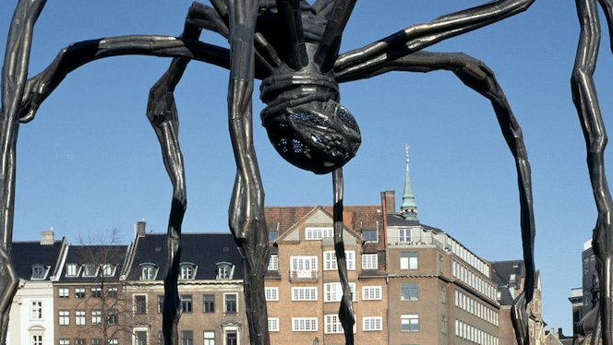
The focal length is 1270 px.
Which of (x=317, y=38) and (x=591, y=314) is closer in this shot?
(x=317, y=38)

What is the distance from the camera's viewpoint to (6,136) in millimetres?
7678

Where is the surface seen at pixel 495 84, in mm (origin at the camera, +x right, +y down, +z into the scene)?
(1726, -807, 11656)

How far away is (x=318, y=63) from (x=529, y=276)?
3778 mm

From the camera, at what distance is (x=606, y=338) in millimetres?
7119

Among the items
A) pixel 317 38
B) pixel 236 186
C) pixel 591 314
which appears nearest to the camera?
pixel 236 186

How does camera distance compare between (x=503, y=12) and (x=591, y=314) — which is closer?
(x=503, y=12)

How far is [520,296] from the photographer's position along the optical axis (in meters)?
11.2

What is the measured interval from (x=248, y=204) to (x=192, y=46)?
4155 millimetres

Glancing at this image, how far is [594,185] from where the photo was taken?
7.36 m

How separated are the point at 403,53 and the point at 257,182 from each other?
393 cm

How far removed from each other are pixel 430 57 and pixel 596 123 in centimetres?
353

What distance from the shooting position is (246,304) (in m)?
6.61

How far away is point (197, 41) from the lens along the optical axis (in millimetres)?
10314

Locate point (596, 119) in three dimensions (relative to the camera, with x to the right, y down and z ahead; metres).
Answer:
(1.70, -0.31, 7.49)

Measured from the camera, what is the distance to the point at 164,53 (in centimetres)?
1029

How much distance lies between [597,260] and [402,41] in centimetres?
300

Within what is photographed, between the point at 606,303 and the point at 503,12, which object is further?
the point at 503,12

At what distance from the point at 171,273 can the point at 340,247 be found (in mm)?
2825

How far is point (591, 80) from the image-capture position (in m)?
7.62

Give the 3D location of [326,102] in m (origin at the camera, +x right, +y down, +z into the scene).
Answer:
(0.14, -0.48, 8.75)

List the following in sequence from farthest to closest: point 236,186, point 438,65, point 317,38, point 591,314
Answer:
point 591,314 > point 438,65 > point 317,38 > point 236,186

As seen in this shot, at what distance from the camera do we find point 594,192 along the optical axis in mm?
7376
